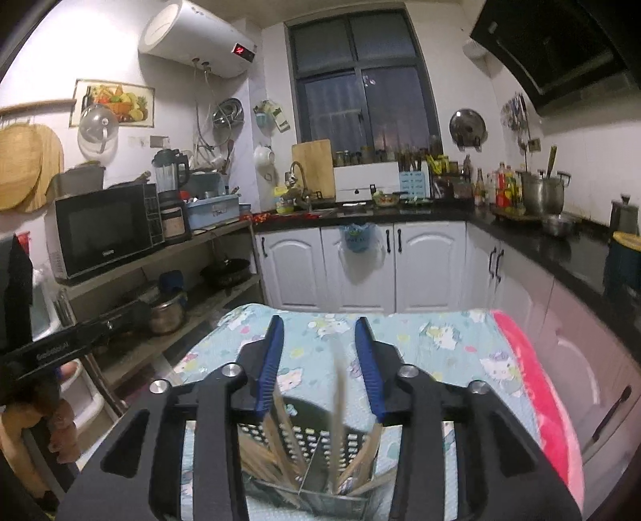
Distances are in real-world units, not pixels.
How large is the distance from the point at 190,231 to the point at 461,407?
3.869 feet

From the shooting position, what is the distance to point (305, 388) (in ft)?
1.344

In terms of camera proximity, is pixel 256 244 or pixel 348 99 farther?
pixel 348 99

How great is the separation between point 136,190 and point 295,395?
0.880 m

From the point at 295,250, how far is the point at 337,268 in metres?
0.274

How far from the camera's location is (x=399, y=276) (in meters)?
1.343

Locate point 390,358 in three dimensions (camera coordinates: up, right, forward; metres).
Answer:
(-0.037, 0.028, 0.088)

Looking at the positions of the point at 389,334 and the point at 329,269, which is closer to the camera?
the point at 389,334

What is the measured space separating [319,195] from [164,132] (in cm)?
123.1

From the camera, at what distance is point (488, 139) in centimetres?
132.6

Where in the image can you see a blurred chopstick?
(339,409)

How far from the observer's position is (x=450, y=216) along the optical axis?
1156 millimetres

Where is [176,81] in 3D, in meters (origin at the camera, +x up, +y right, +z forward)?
(1.222, -0.960, 1.101)

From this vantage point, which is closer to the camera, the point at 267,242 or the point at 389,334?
the point at 389,334

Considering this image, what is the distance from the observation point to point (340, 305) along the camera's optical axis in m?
1.521

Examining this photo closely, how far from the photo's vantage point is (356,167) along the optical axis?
1755 mm

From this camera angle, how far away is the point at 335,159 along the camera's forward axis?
1.822 meters

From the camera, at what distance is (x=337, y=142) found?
1858 millimetres
